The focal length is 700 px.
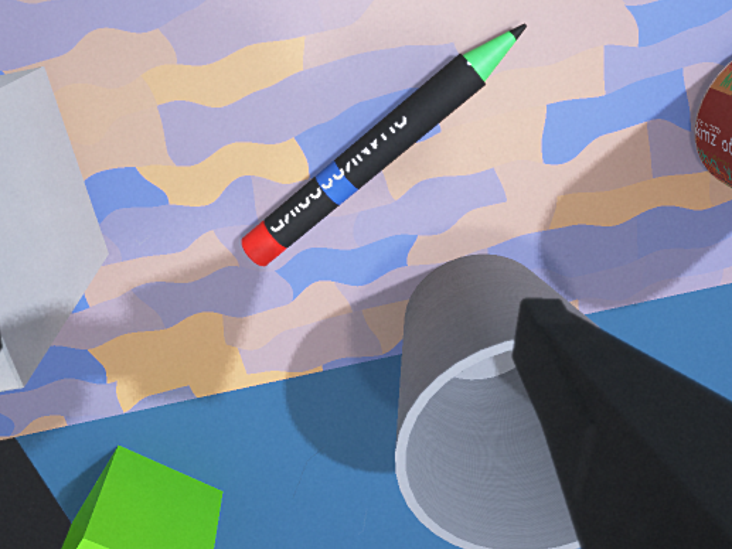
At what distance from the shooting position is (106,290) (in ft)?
0.864

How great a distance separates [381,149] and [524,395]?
0.111 metres

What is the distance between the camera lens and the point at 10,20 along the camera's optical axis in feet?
0.713

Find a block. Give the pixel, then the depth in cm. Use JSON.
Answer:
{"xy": [135, 546], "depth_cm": 26.1}

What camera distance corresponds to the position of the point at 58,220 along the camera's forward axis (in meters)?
0.217

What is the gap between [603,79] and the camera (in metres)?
0.241

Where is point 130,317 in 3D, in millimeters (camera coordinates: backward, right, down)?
(-269, -92, 17)

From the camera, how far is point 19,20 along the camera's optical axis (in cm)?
21.7

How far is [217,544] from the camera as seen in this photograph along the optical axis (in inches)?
12.78

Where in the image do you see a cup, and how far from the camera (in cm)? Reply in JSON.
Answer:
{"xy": [477, 416], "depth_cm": 27.1}

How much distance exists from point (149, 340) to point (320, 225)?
0.084 meters

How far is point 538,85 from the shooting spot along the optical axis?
9.47 inches

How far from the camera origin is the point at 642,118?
0.815 feet

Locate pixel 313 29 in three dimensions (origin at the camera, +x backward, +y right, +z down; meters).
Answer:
(-0.226, -0.017, -0.081)

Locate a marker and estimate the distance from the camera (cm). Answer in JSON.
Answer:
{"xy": [377, 149], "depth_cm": 23.3}

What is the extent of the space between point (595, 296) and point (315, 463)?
0.136 m
